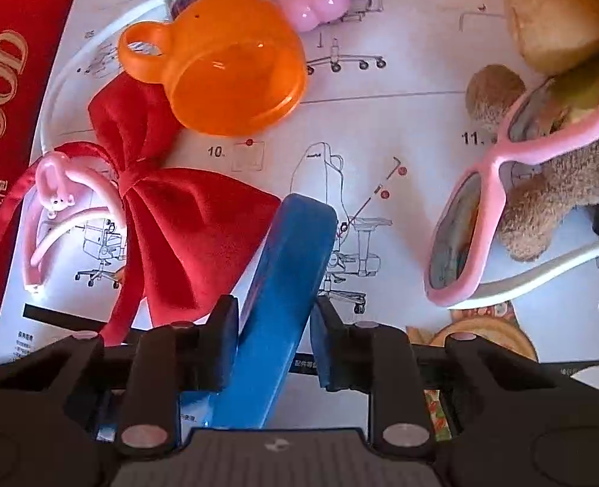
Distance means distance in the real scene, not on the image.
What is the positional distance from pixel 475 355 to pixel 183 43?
0.542ft

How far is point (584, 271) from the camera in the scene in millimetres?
166

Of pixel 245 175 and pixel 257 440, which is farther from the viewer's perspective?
pixel 245 175

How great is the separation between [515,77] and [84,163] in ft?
0.83

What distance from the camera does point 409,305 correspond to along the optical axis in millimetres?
191

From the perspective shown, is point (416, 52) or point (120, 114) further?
point (120, 114)

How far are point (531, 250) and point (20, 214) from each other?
341 mm

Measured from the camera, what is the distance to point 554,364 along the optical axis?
0.16 m

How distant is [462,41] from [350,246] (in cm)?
11.9

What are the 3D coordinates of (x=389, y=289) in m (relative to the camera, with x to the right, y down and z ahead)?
(0.040, 0.021, 0.196)

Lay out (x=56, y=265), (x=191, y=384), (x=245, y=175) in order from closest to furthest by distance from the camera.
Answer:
(x=191, y=384) < (x=245, y=175) < (x=56, y=265)

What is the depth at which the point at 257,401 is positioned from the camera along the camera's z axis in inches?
4.92

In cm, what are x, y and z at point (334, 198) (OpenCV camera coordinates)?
(1.7, -2.1, 21.2)

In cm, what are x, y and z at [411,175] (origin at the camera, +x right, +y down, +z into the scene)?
(5.2, -3.1, 20.1)

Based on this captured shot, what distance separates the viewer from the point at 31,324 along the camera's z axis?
26.6 cm

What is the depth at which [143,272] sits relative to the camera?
0.727ft

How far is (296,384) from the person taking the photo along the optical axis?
0.647 ft

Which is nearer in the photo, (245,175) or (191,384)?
(191,384)

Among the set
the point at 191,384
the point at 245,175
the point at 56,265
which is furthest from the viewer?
the point at 56,265

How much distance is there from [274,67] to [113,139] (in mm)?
115

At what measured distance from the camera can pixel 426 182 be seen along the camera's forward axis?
0.649ft

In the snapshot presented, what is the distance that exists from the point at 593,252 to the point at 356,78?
0.467 ft

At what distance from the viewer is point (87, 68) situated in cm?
28.5
